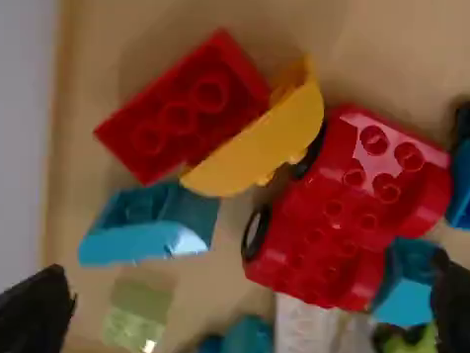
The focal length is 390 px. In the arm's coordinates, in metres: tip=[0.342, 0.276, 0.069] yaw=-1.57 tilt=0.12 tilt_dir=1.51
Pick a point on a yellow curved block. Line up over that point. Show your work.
Yellow curved block: pixel (262, 135)
Spot straight below the gripper: (268, 171)
Offset right in the image ≈ -0.003 m
Offset up in the image ≈ 0.014 m
Image right, in the arm's axes = (cos(yaw), sin(yaw)) = (cos(-1.57), sin(-1.57)) = (0.001, -1.000)
Image up, in the arm's axes = (-sin(yaw), cos(yaw)) = (1.000, 0.001)
Move = offset right × image right + offset up × image up = -0.003 × (0.001, -1.000) + 0.014 × (1.000, 0.001) = (0.014, 0.003) m
New position = tip + move = (0.342, 0.276) + (0.014, 0.003) = (0.356, 0.279) m
Length of the move = √(0.014² + 0.003²) = 0.014 m
Lined up before moving (within 0.02 m)? 0.014 < 0.02, so yes
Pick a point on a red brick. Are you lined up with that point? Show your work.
Red brick: pixel (187, 109)
Spot straight below the gripper: (268, 171)
Offset right in the image ≈ -0.031 m
Offset up in the image ≈ 0.022 m
Image right, in the arm's axes = (cos(yaw), sin(yaw)) = (cos(-1.57), sin(-1.57)) = (0.001, -1.000)
Image up, in the arm's axes = (-sin(yaw), cos(yaw)) = (1.000, 0.001)
Move = offset right × image right + offset up × image up = -0.031 × (0.001, -1.000) + 0.022 × (1.000, 0.001) = (0.022, 0.031) m
New position = tip + move = (0.342, 0.276) + (0.022, 0.031) = (0.364, 0.307) m
Length of the move = √(0.022² + 0.031²) = 0.038 m
Lined up (within 0.02 m)? 0.038 ≥ 0.02, so no
